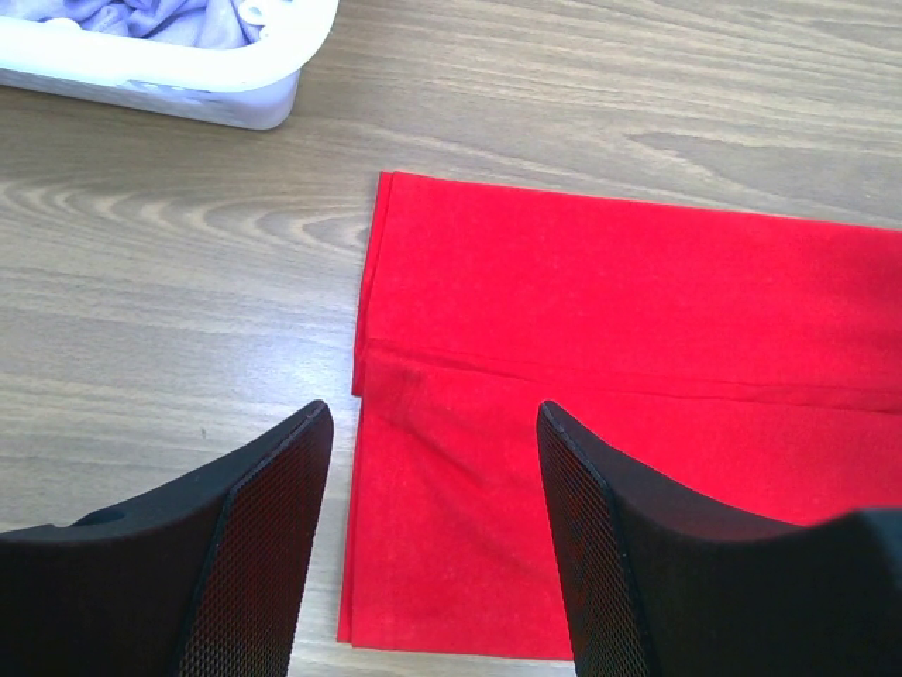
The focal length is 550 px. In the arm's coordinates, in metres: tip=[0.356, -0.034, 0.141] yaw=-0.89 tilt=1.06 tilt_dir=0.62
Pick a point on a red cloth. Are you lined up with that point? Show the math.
Red cloth: at (725, 344)
Where the gripper would land if lowered vertically: (416, 428)
Error right in the image: about 0.162 m
Error up in the image: about 0.044 m
Image right, in the arm's axes = (cos(yaw), sin(yaw)) = (cos(-0.89), sin(-0.89)) = (0.629, -0.777)
Image up, in the arm's axes = (-sin(yaw), cos(yaw)) = (0.777, 0.629)
Move = error right * image right + error up * image up = 0.162 * (0.629, -0.777) + 0.044 * (0.777, 0.629) = (0.136, -0.098) m
New position = tip + move = (0.356, -0.034) + (0.136, -0.098) = (0.492, -0.132) m
Length of the move = sqrt(0.136^2 + (-0.098)^2) = 0.168 m
Lined up (within 0.02 m)? 0.168 >= 0.02, so no
